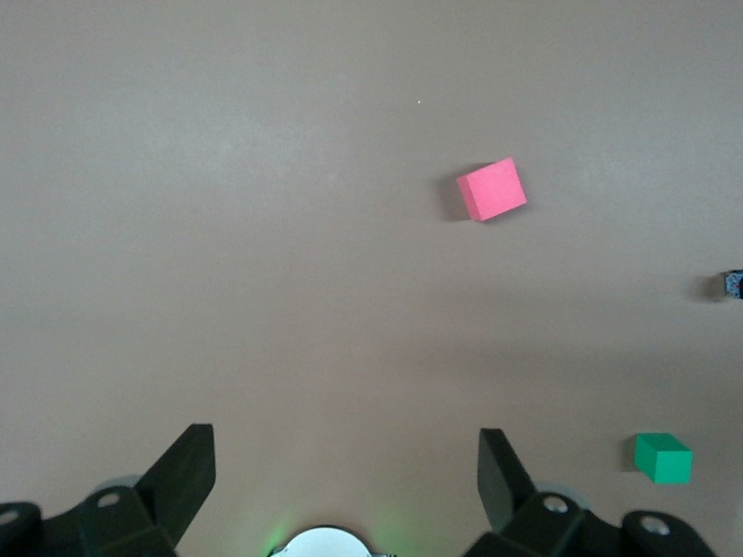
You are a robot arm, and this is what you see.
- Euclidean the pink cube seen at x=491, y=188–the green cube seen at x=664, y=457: 446 millimetres
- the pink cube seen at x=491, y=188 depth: 547 millimetres
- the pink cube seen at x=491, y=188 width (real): 68 millimetres
